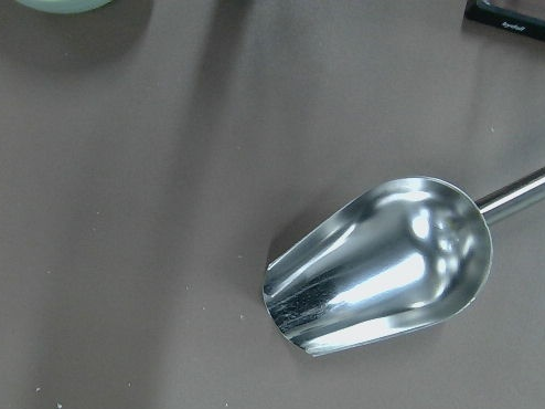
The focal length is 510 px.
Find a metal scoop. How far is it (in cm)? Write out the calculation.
Pixel: (401, 259)
Opposite edges: (405, 178), (443, 320)
Apparent size = √((443 - 405)² + (320 - 178)²) = 147 px
Actual size ≈ 9.7 cm
Depth = focal length × actual size / apparent size = 510 × 9.7 / 147 = 33.7 cm
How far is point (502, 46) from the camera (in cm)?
36.4
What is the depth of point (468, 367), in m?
0.36
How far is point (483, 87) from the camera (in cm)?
36.4
